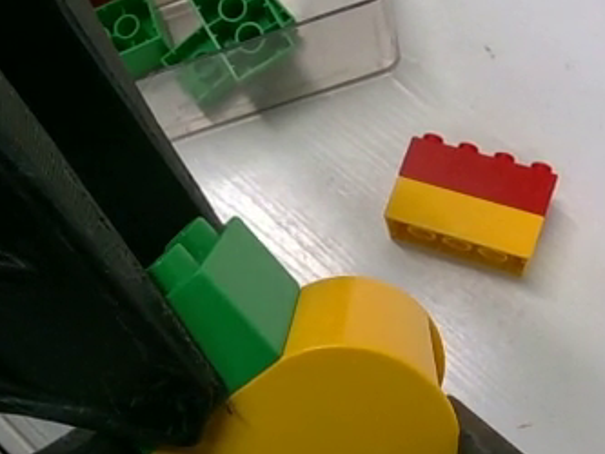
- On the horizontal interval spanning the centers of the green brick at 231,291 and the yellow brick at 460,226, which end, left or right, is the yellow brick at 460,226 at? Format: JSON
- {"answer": "right"}
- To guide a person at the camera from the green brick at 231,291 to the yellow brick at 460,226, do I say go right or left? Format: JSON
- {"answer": "right"}
